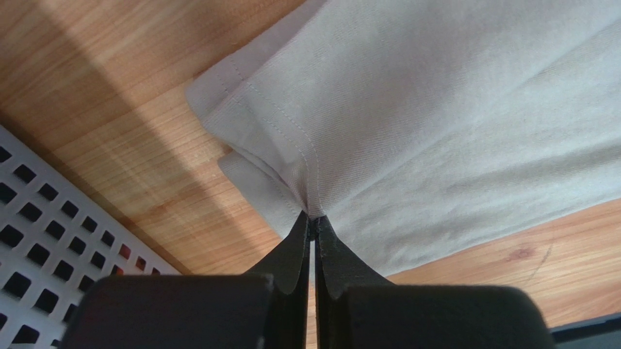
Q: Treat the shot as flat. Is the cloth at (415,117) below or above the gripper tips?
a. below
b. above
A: b. above
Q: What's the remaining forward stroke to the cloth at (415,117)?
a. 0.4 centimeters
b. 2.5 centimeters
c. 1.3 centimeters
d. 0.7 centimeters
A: b. 2.5 centimeters
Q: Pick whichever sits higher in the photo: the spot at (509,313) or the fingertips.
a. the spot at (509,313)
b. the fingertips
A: b. the fingertips
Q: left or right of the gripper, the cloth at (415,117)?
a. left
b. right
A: b. right
